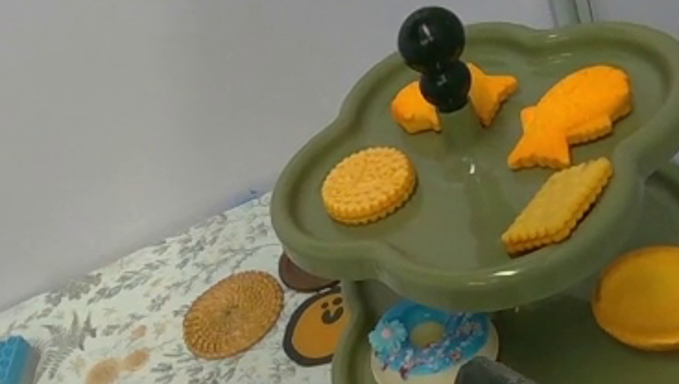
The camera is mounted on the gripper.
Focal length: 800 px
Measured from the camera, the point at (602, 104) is 37.9 centimeters away.
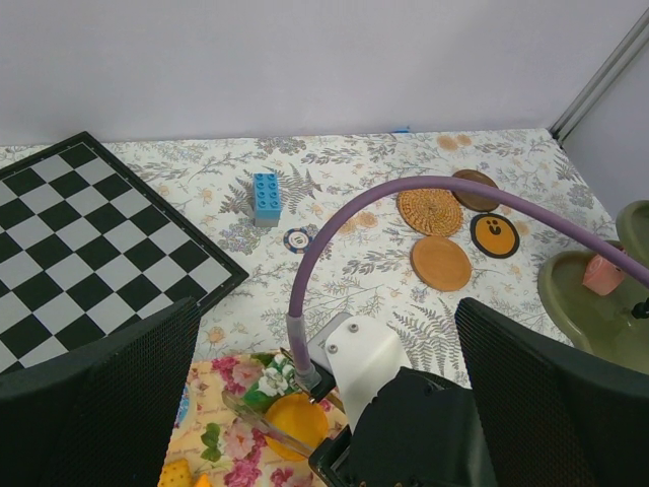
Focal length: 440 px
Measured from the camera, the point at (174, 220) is 55.0 centimeters away.
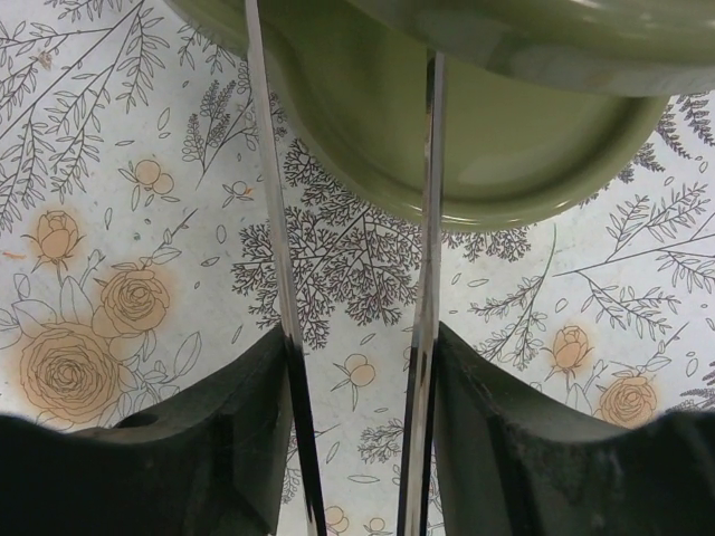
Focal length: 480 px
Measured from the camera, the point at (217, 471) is 7.2 centimeters away.
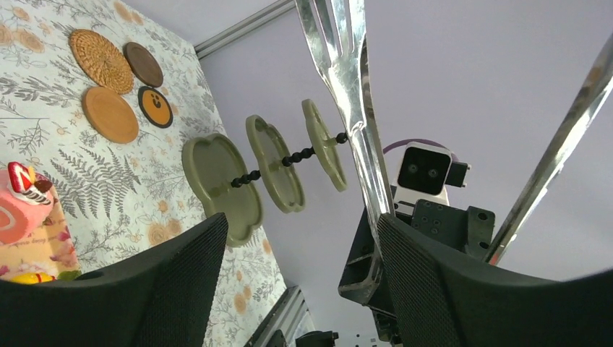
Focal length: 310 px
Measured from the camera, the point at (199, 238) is 11.0 centimeters away.
